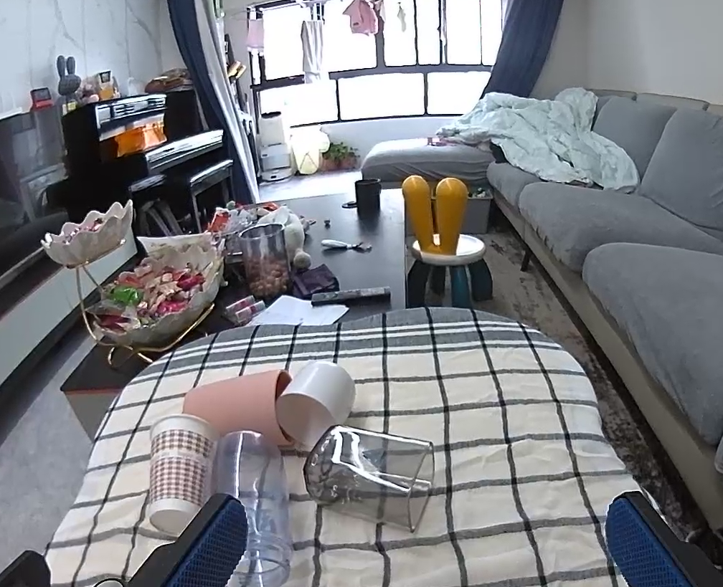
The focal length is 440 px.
By how much does the camera's distance to the surface at (x=415, y=55) exceed its distance to the surface at (x=648, y=304) (meters)? Leave out the unit. 3.55
More than 1 m between the camera and the surface at (x=381, y=370)? Return a boolean. False
Work out how far the surface at (x=478, y=395) is from the surface at (x=381, y=370). Report lengths in meters. Leave out the unit. 0.12
Out of the surface at (x=237, y=74) and the surface at (x=483, y=102), which one is the farther away? surface at (x=237, y=74)
Where along the depth axis is the surface at (x=478, y=395), counting from the camera (meters)? Leave out the unit. 0.46
